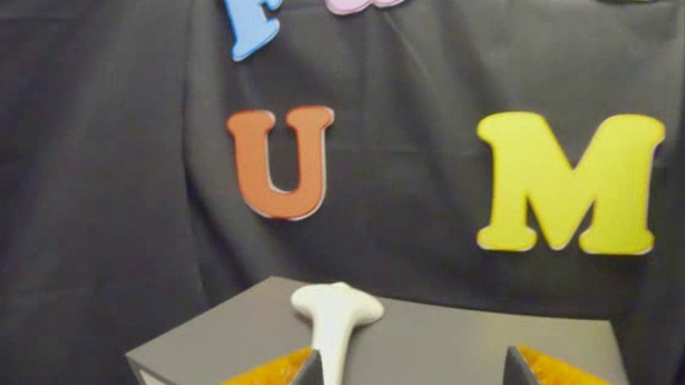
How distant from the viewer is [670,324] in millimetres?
251

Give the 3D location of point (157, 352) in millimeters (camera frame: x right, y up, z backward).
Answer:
(-222, -203, -381)

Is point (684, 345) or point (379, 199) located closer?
point (684, 345)

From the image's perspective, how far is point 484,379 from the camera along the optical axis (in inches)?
13.18

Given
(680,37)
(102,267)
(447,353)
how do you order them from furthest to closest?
1. (102,267)
2. (680,37)
3. (447,353)

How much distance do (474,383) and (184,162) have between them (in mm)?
936

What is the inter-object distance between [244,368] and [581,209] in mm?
641

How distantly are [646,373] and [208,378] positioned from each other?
43.7 cm

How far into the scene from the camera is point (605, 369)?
30.7 cm

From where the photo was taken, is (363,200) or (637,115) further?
(363,200)

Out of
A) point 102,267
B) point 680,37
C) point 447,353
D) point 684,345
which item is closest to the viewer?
point 684,345

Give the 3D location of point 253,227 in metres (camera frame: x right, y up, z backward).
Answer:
(-0.226, -0.098, -0.975)

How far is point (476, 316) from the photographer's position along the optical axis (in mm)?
470

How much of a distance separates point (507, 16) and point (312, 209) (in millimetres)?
632

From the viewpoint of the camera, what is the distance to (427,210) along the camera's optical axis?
789 mm

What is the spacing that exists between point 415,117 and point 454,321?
47.1 cm

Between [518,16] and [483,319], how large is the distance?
63.5cm

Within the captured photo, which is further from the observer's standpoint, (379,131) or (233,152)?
(233,152)

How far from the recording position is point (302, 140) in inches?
34.82

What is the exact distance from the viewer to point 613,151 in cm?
59.6

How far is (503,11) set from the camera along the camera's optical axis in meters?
0.654

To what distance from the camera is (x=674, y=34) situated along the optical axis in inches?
19.54

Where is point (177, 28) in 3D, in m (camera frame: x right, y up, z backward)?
(-0.485, 0.510, -0.942)
